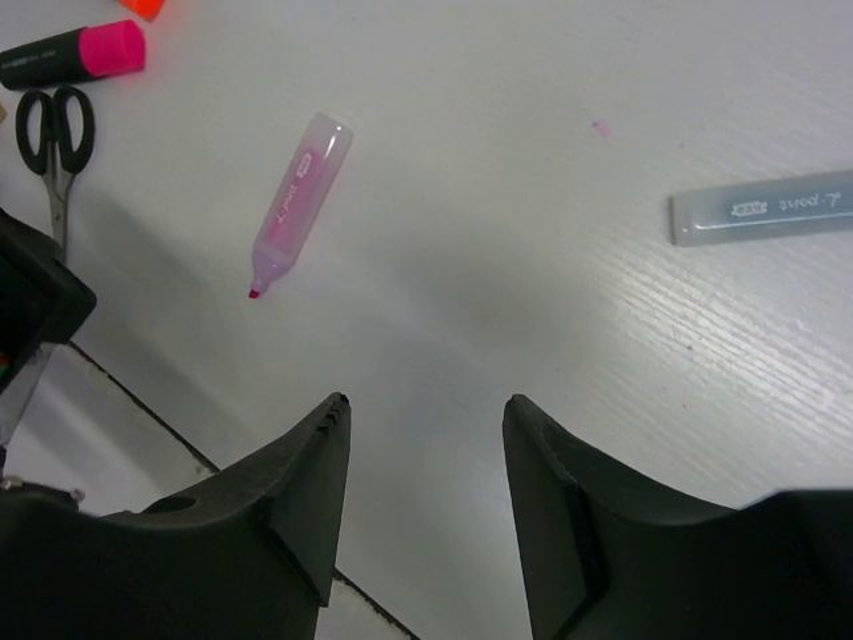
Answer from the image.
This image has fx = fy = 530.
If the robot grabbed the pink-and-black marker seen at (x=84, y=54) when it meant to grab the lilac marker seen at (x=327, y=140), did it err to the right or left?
left
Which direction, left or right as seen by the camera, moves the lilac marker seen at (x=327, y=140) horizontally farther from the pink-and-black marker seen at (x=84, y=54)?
right
